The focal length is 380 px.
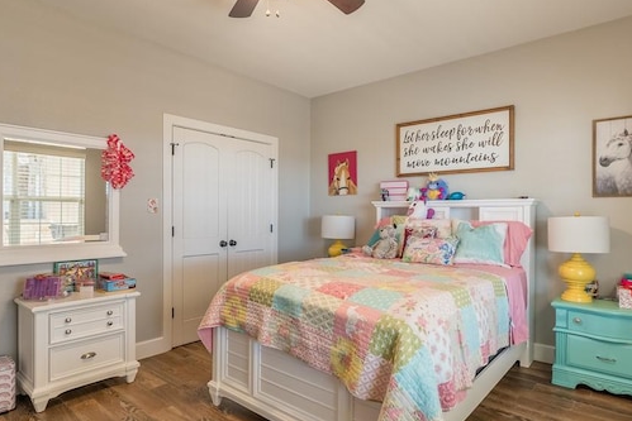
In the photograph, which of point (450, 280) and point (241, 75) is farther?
point (241, 75)

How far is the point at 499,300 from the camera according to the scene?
2.32m

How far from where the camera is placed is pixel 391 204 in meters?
3.85

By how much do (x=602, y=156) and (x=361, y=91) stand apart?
2.41 metres

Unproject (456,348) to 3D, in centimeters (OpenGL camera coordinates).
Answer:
(65, -64, -174)

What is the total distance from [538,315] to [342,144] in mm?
2648

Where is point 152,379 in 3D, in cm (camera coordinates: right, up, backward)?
(-120, -125, -277)

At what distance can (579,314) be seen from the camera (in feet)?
8.54

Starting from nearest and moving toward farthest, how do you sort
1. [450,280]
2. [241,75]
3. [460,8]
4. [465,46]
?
[450,280]
[460,8]
[465,46]
[241,75]

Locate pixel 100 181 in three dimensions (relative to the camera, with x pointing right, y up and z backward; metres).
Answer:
(-1.66, 0.22, -2.95)

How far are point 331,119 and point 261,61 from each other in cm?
126

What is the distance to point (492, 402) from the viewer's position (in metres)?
2.41

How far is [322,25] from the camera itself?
297cm

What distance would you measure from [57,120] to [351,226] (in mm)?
2819

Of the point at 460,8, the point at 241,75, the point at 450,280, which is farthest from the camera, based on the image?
the point at 241,75

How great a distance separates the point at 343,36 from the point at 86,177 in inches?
90.8

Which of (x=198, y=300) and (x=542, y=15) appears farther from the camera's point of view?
(x=198, y=300)

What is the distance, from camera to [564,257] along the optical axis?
3.04 m

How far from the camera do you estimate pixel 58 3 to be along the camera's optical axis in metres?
2.69

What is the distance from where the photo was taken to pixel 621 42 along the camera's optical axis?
9.29 feet

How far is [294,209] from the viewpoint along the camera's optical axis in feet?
15.2

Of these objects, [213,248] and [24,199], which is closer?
[24,199]

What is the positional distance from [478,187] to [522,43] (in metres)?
1.27
